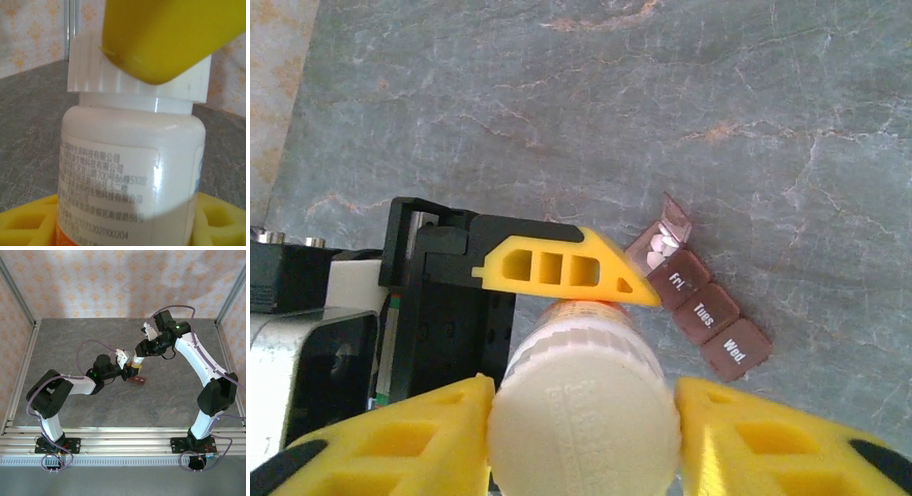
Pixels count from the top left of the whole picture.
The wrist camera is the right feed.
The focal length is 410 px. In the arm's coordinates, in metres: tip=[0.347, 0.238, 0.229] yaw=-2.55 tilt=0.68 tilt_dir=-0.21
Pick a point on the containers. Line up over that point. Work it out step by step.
Containers: at (708, 311)
Where the gripper would land: (586, 396)
Offset right in the image ≈ -0.015 m, after correcting for the viewing angle (in raw pixels, the point is right of the landing spot)
Offset up in the image ≈ -0.007 m, after correcting for the viewing angle (in raw pixels, the point is above the landing spot)
Image right, in the arm's axes = (cos(yaw), sin(yaw)) = (cos(-2.55), sin(-2.55)) = (-0.830, -0.558)
Image up, in the arm's axes = (-sin(yaw), cos(yaw)) = (0.558, -0.830)
Move = offset right · image right + offset up · image up = -0.015 · (-0.830, -0.558) + (-0.007) · (0.558, -0.830) = (0.009, 0.014) m
Target = tip + move = (0.347, 0.238) + (0.009, 0.014) = (0.356, 0.252) m
Length of the move = √(0.009² + 0.014²) = 0.017 m
Already lined up (within 0.02 m)? 0.017 < 0.02, so yes
